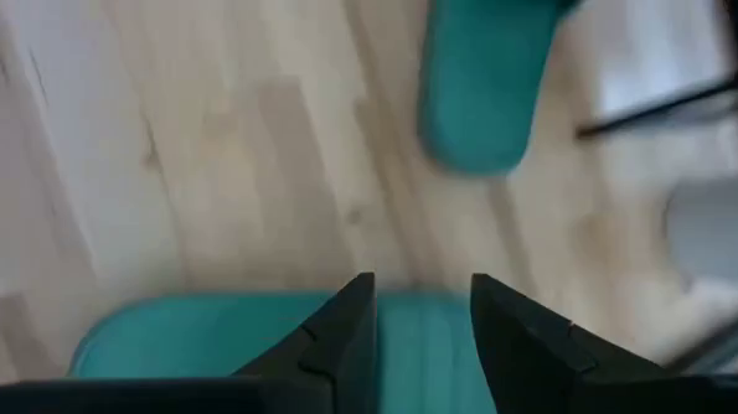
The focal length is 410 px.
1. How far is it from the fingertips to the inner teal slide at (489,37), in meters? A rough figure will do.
0.24 m.
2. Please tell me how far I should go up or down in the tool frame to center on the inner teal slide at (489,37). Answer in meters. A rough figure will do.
0.08 m up.
